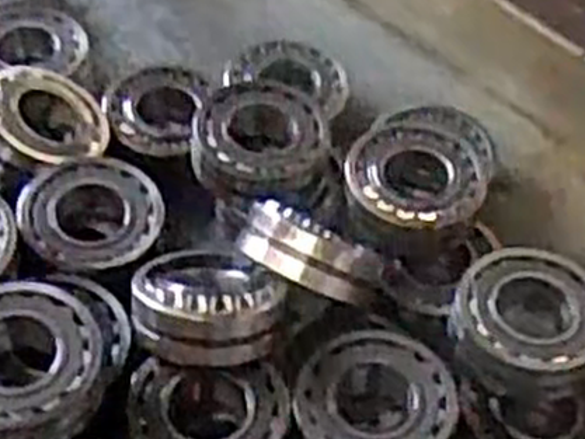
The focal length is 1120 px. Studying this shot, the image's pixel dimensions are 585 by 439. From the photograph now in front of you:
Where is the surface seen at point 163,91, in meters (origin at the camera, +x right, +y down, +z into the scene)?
(-0.118, -0.116, 1.016)

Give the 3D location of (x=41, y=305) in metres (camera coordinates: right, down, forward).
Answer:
(-0.177, 0.060, 0.779)

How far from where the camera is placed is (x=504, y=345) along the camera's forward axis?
0.839 metres

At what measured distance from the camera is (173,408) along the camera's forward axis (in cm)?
78.9

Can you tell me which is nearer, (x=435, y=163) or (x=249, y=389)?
(x=249, y=389)

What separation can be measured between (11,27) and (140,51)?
0.132 meters

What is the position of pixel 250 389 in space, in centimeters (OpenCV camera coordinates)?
(-3.1, 12.2, 80.3)

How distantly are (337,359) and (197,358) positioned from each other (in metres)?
0.102

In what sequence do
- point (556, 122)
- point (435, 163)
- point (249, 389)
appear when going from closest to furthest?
1. point (249, 389)
2. point (435, 163)
3. point (556, 122)

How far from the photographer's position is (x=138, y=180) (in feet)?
2.953

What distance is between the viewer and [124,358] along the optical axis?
2.637 feet

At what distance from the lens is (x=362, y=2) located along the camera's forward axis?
1149 mm

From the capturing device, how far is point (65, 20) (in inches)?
41.57

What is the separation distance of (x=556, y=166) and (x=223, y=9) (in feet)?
1.216

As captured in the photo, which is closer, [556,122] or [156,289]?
[156,289]

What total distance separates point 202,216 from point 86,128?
12.8cm

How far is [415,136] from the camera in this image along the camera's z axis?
3.168 feet

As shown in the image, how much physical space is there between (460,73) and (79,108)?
37.5cm

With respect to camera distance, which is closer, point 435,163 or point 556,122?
point 435,163

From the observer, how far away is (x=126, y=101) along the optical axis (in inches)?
39.48

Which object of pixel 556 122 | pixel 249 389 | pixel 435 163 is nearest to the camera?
pixel 249 389

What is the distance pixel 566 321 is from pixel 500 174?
8.51 inches

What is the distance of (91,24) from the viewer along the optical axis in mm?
1121
